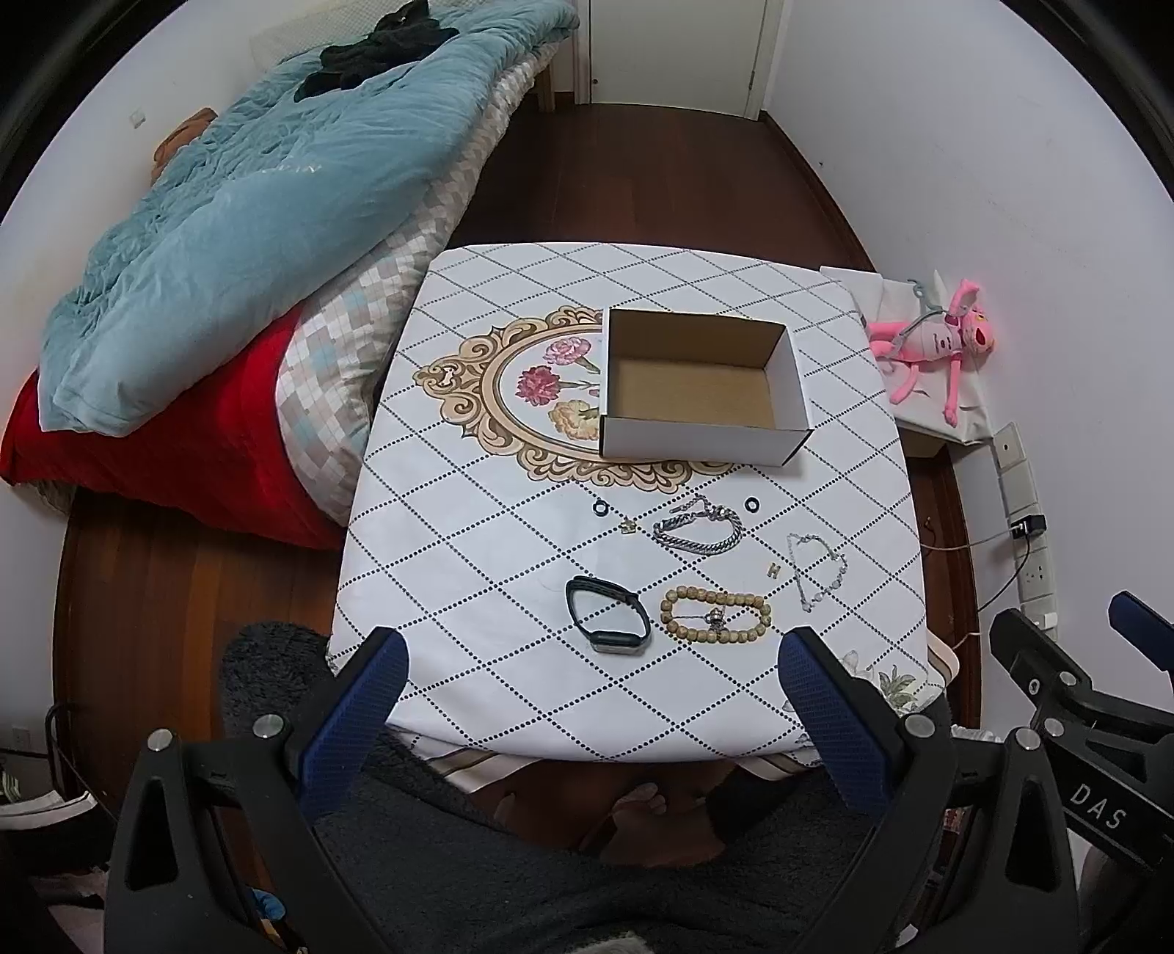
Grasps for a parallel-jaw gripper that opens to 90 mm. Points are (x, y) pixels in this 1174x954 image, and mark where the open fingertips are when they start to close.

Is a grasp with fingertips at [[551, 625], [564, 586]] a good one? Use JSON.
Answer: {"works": false, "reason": "misses"}

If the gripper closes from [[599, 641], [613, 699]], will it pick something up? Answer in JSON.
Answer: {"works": false, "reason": "finger_hits_object"}

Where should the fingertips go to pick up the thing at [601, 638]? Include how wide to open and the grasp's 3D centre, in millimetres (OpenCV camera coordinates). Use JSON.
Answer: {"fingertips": [[606, 660], [614, 619]], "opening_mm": 33, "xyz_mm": [15, 112, 347]}

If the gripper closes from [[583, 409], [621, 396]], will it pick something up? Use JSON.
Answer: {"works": true}

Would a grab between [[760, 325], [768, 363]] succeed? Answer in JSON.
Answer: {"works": false, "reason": "off_balance"}

